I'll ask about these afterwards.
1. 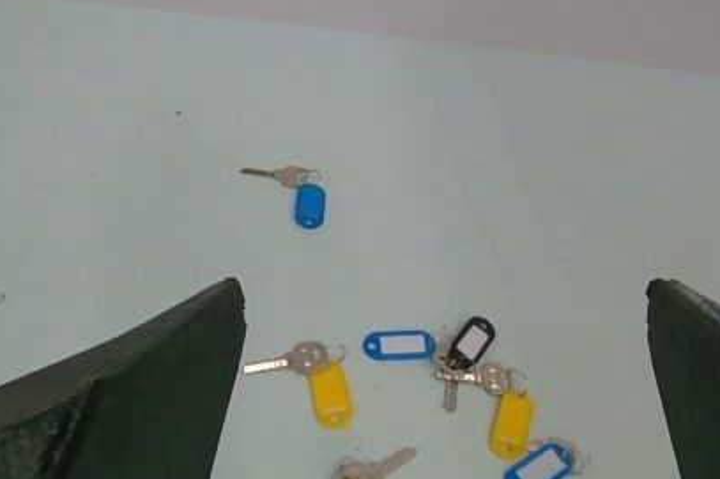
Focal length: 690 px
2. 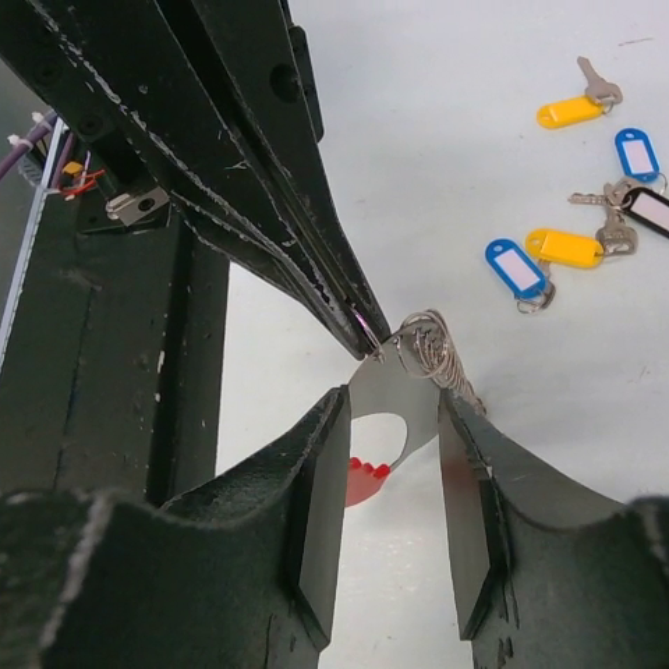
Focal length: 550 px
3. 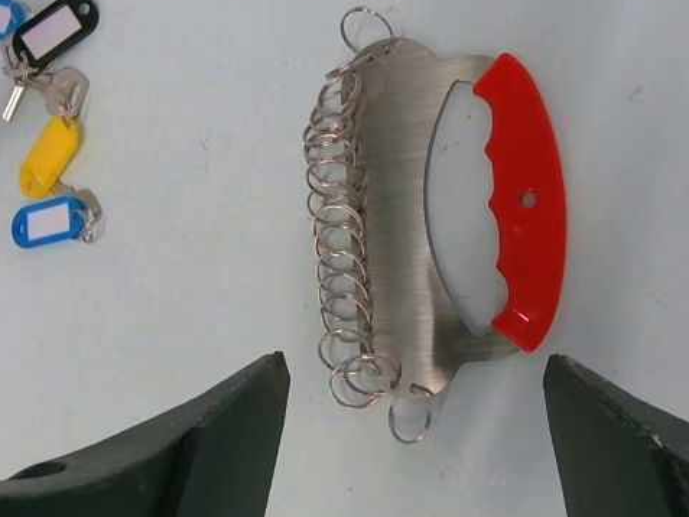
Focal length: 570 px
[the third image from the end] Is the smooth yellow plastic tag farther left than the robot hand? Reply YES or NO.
NO
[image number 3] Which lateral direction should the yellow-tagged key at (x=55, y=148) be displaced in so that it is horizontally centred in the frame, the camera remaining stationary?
right
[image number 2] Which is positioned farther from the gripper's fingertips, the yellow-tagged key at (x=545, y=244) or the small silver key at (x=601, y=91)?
small silver key
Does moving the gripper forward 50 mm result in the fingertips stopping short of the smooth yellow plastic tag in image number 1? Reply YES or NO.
YES
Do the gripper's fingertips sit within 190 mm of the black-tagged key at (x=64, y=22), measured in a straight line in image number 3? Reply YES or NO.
NO
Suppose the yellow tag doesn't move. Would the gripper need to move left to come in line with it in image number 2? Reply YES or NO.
NO
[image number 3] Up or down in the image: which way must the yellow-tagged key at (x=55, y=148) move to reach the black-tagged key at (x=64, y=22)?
up
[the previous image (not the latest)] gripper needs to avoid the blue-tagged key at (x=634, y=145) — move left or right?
left
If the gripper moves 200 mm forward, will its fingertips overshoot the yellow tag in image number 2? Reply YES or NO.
NO
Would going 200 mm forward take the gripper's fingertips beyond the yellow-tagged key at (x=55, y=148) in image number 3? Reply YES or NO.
YES
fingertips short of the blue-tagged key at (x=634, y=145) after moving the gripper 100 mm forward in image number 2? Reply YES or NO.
YES
